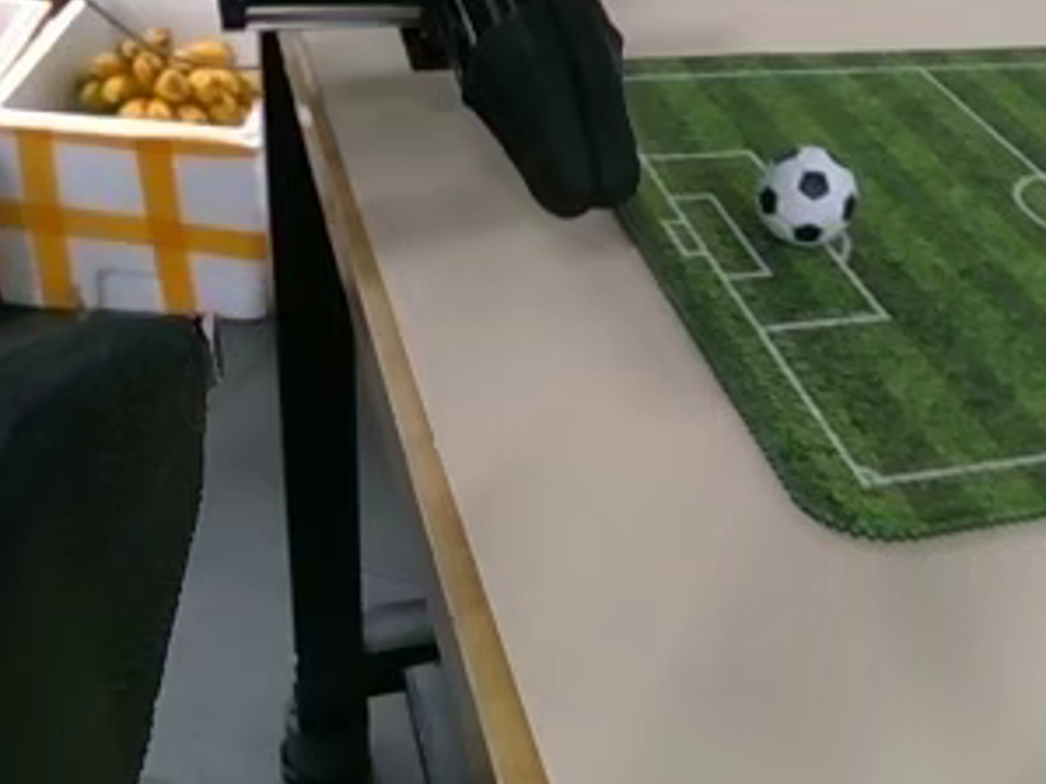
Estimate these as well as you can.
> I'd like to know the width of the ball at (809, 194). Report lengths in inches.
0.8
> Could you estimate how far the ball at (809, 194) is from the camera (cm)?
30.2
